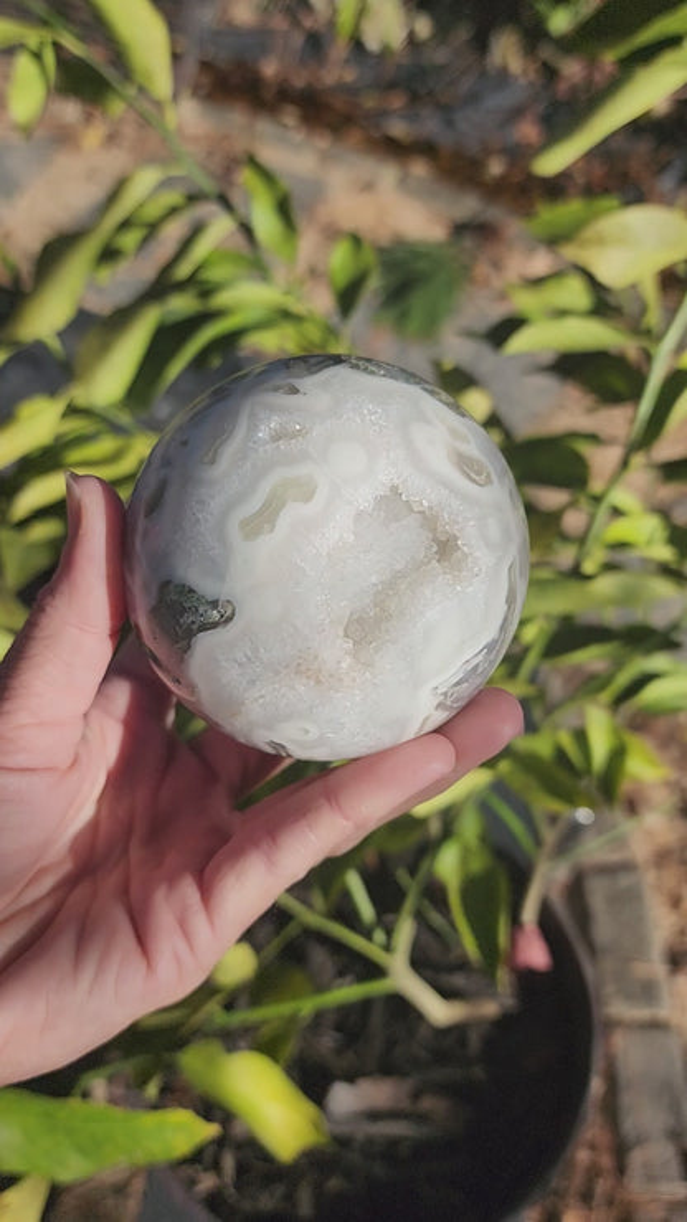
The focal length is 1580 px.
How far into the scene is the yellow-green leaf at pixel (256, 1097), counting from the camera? 64.1 centimeters
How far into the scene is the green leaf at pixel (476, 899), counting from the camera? 71.4 centimeters
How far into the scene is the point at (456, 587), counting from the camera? 55.7 centimeters
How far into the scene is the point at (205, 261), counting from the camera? 76.4 centimeters
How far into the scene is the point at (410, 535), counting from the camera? 55.2 centimeters
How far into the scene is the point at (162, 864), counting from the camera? 66.7 centimeters
